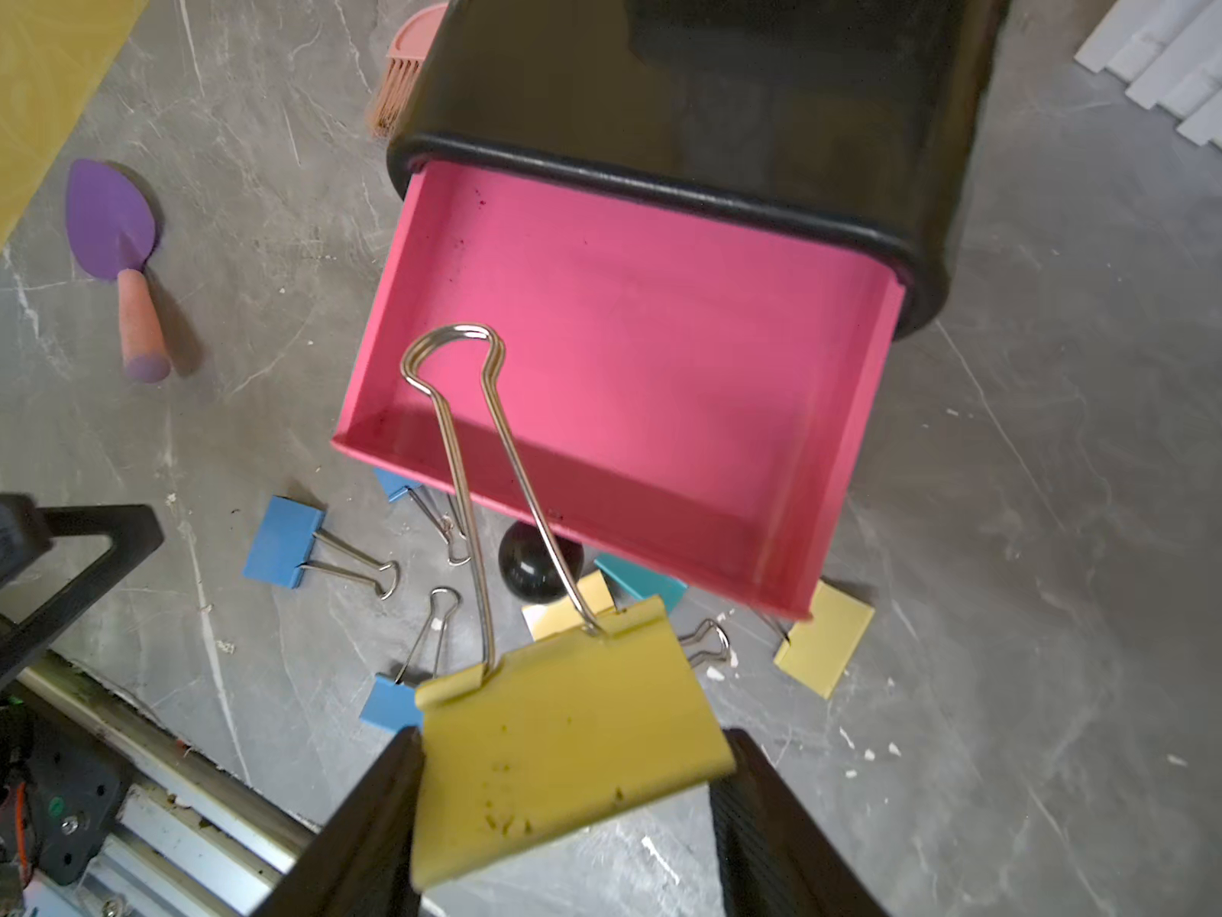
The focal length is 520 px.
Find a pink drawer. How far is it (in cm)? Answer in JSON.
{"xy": [698, 338], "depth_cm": 19.7}
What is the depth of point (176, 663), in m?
0.343
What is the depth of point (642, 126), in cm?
16.1
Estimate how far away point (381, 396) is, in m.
0.202
